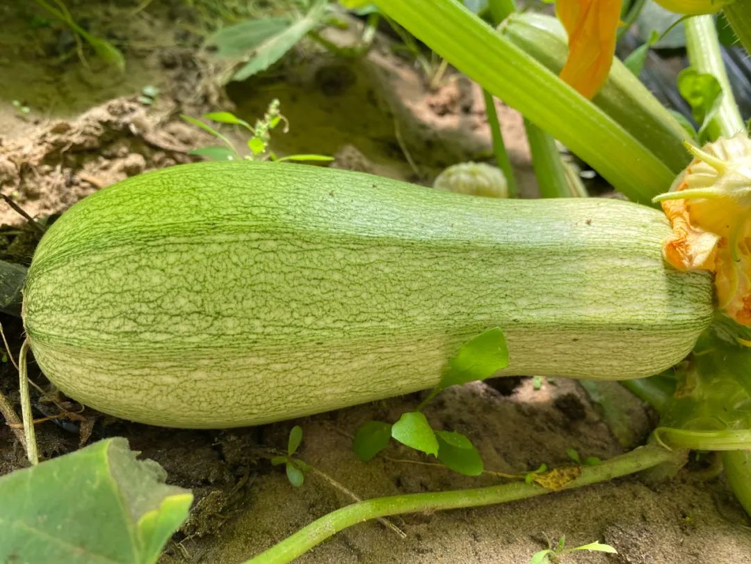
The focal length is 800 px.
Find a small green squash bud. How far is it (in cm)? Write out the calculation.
Pixel: (473, 179)
Endpoints: (437, 177), (507, 184)
Size in pixels = sqrt((507 - 437)**2 + (184 - 177)**2) = 70 px
Physical size ~ 3.3 cm
Distance = focal length * physical size / size in pixels = 800 * 3.3 / 70 = 37.7 cm
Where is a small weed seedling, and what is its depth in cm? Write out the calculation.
Pixel: (416, 423)
Endpoints: (364, 461), (505, 342)
Size in pixels = sqrt((505 - 364)**2 + (461 - 342)**2) = 185 px
Physical size ~ 6.0 cm
Distance = focal length * physical size / size in pixels = 800 * 6.0 / 185 = 25.9 cm
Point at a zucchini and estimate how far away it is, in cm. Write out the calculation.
Pixel: (338, 294)
Endpoints: (23, 304), (706, 283)
Size in pixels = sqrt((706 - 23)**2 + (304 - 283)**2) = 683 px
Physical size ~ 22.0 cm
Distance = focal length * physical size / size in pixels = 800 * 22.0 / 683 = 25.8 cm
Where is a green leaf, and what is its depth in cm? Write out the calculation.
Pixel: (245, 36)
Endpoints: (209, 47), (290, 20)
Size in pixels = sqrt((290 - 209)**2 + (47 - 20)**2) = 85 px
Physical size ~ 4.2 cm
Distance = focal length * physical size / size in pixels = 800 * 4.2 / 85 = 39.5 cm
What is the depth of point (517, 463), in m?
0.30
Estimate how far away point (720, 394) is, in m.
0.30
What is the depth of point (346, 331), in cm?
25.4
